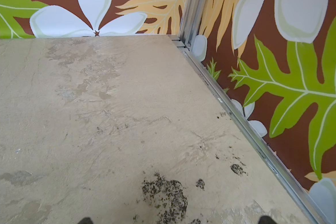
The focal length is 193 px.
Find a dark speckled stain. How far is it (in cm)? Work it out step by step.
Pixel: (165, 197)
Edge pixels: (152, 205), (182, 190)
Size in pixels = sqrt((182 - 152)^2 + (205 - 190)^2) = 34 px
Actual size ≈ 3.8 cm
Distance = focal length * actual size / size in pixels = 193 * 3.8 / 34 = 21.6 cm
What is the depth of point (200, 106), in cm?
32.6
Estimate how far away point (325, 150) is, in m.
0.28
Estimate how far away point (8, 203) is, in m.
0.18
